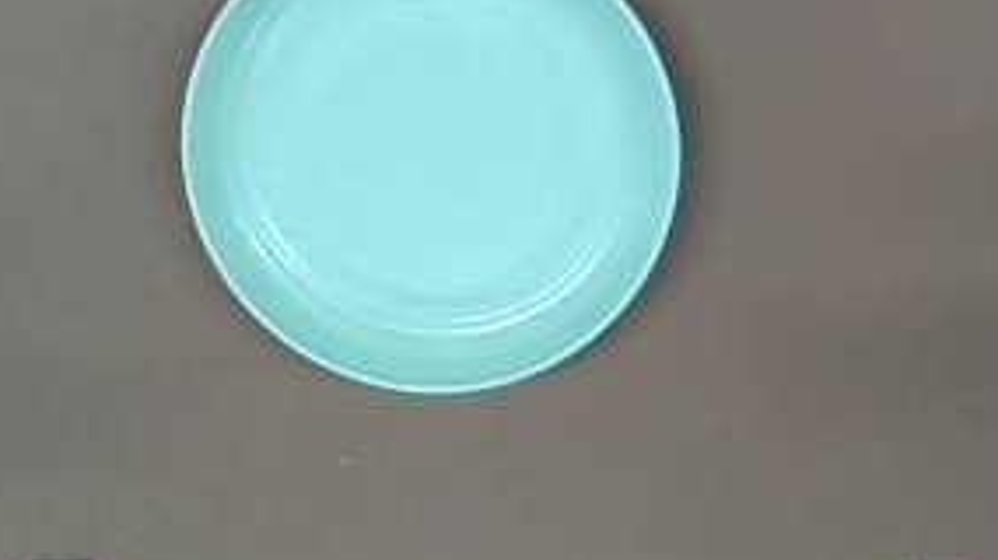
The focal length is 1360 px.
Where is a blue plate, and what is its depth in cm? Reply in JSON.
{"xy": [432, 155], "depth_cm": 55.8}
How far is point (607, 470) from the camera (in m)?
0.588
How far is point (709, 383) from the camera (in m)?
0.579
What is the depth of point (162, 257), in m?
0.577
